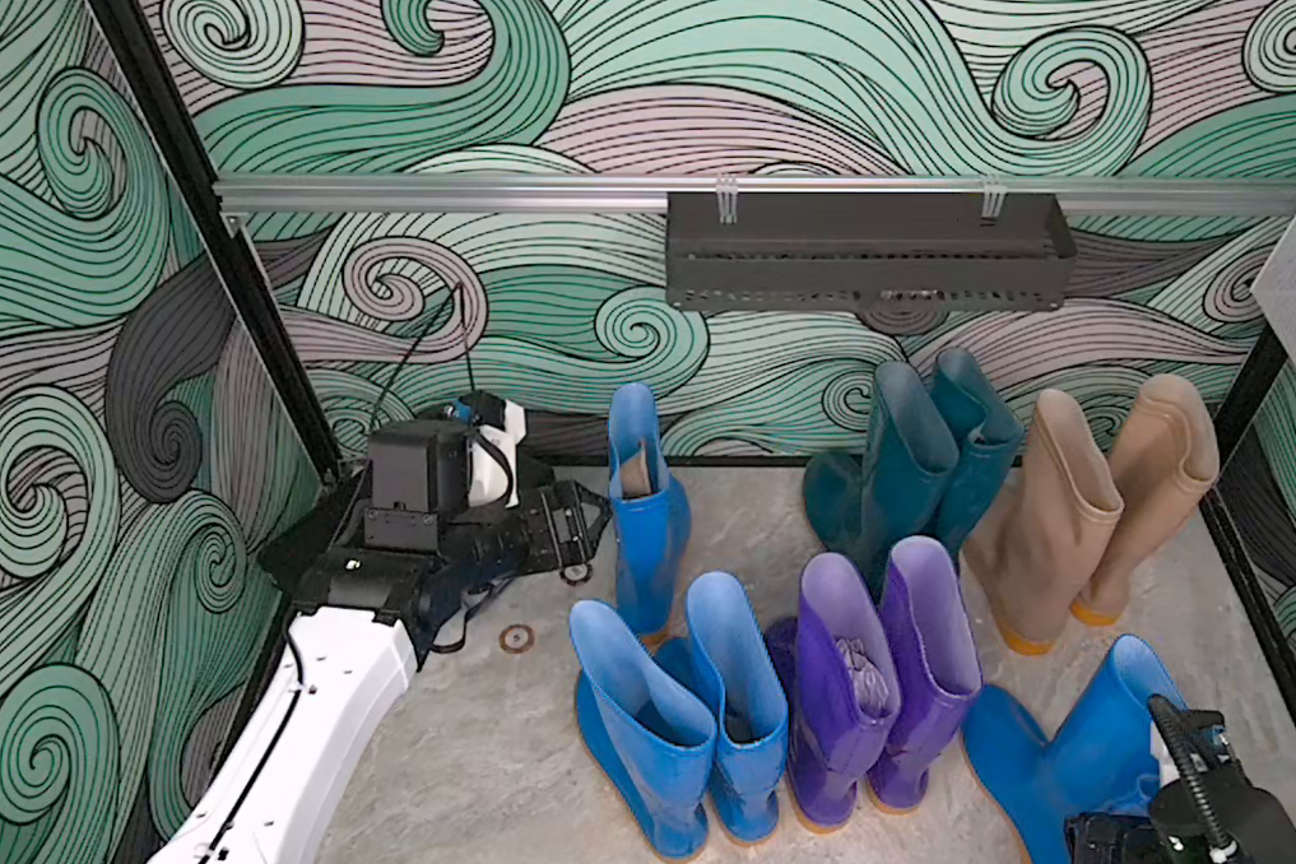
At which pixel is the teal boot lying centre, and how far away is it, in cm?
(984, 446), 89.0 cm
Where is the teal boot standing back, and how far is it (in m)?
(869, 500), 0.987 m
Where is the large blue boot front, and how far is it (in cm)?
(751, 748), 67.8 cm
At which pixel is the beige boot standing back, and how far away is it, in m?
(1031, 552), 0.957 m
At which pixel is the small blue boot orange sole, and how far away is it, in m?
(653, 512), 0.851 m
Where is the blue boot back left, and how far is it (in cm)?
(651, 748), 69.4 cm
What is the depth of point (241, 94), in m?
0.913
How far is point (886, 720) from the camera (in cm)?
68.7
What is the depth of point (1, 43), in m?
0.721
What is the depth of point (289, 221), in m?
1.016
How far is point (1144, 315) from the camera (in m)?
1.121
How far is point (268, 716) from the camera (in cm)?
49.0
